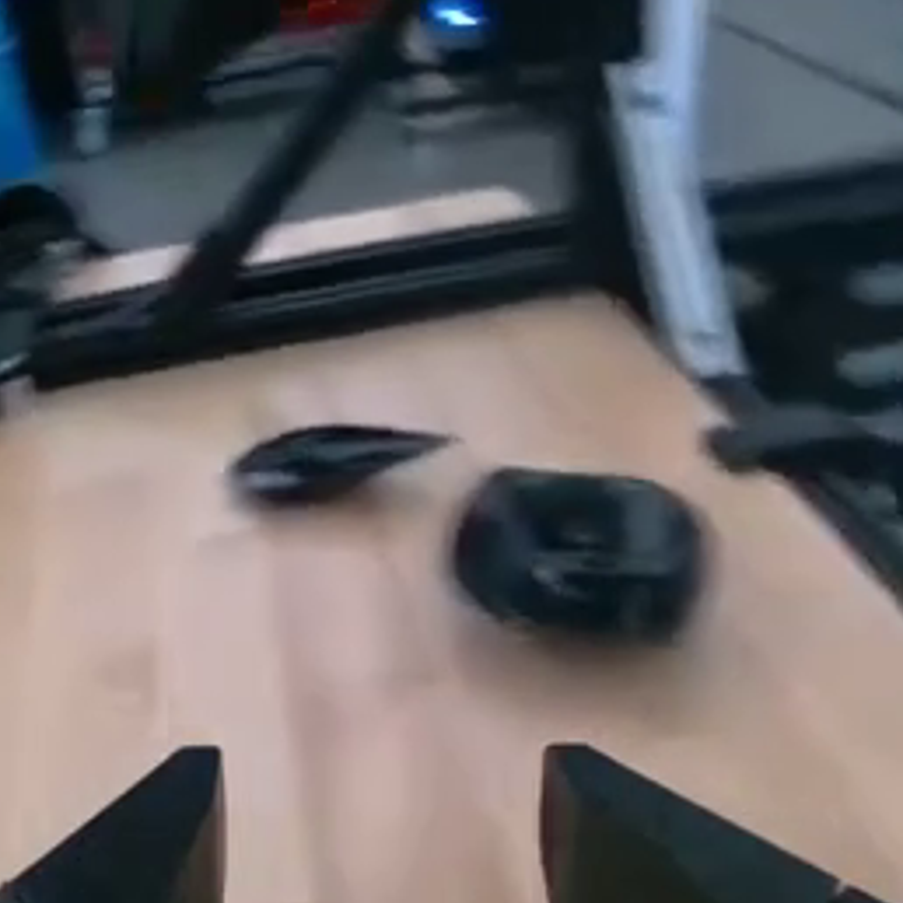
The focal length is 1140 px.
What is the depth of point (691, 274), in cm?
51.6
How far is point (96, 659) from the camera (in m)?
0.40
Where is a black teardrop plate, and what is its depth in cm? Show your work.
Location: (306, 463)
Edges: (231, 476), (442, 446)
Size in the image = sqrt((442 - 231)**2 + (476 - 446)**2) = 213 px
Real size ~ 8.8 cm
Distance from the camera = focal length * real size / size in the image = 1140 * 8.8 / 213 = 47.1 cm
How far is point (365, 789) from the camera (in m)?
0.33
